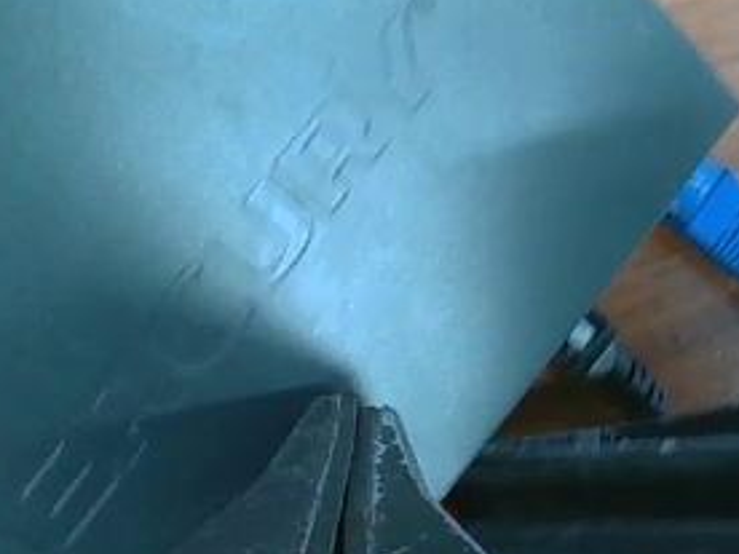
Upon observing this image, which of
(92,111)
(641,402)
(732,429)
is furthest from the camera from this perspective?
(641,402)

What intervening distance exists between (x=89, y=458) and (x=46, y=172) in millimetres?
39

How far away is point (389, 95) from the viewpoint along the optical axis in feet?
0.464

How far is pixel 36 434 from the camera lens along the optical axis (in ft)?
0.450

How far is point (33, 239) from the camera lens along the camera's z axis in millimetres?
130

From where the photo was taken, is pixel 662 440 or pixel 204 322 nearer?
pixel 204 322

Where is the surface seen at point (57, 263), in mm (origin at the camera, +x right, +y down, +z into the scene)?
(-39, -2, 131)

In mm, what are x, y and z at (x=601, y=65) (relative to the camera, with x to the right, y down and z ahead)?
(34, -31, 152)

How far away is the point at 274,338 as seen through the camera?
0.144 m

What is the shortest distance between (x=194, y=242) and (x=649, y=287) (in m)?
0.098

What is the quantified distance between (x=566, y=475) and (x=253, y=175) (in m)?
0.070

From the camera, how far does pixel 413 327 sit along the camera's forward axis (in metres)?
0.151

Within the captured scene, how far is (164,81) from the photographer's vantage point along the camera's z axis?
5.13 inches

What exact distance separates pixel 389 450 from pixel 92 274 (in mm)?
44

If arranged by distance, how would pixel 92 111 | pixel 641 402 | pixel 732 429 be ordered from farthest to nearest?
pixel 641 402, pixel 732 429, pixel 92 111

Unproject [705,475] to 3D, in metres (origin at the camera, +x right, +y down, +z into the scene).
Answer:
(0.050, 0.030, 0.155)

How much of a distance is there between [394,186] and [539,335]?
0.035 m

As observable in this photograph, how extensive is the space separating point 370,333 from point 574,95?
1.81 inches

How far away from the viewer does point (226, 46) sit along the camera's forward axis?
13.2cm

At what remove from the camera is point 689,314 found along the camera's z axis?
20.3 cm

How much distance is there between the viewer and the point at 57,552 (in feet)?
0.463

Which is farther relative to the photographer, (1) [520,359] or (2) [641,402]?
(2) [641,402]
